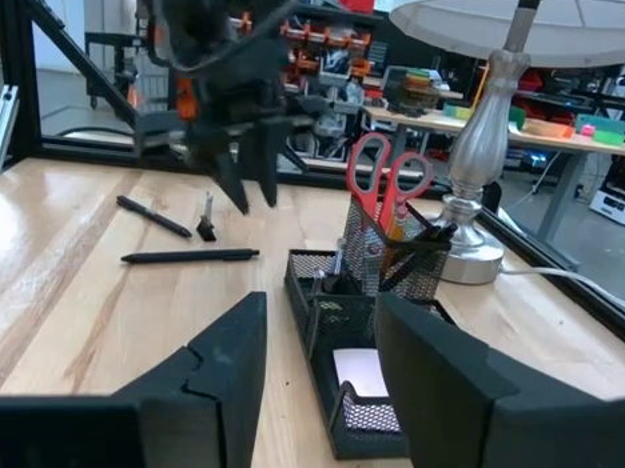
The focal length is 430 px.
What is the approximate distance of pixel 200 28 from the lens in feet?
1.170

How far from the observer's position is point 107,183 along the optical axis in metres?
0.599

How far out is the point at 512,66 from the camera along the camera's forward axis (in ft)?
1.501

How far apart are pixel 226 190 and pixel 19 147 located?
44.9 centimetres

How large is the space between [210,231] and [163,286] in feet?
0.373

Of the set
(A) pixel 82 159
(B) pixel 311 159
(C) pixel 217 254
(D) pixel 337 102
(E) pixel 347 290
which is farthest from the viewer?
(D) pixel 337 102

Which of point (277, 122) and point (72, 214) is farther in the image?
point (72, 214)

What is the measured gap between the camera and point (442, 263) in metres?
0.348

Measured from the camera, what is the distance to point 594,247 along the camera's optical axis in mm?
3185

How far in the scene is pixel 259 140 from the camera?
15.73 inches

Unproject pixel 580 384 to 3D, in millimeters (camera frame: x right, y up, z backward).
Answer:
(219, -124, -371)

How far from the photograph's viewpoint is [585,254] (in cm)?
302.2

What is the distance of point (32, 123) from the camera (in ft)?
2.054

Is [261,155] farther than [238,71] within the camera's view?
Yes

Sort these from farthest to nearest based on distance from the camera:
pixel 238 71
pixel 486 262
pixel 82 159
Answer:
pixel 82 159, pixel 486 262, pixel 238 71

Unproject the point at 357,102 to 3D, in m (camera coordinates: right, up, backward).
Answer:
(0.219, 0.661, -2.187)

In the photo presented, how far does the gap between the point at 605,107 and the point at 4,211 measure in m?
4.133

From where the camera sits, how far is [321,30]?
209.4 centimetres

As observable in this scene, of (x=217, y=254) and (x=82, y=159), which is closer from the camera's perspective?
(x=217, y=254)

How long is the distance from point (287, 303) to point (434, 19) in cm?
37.6

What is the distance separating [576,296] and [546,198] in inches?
147.85

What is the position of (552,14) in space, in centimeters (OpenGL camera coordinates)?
(25.7, 23.7, -48.4)

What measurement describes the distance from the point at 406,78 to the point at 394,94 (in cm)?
13.4
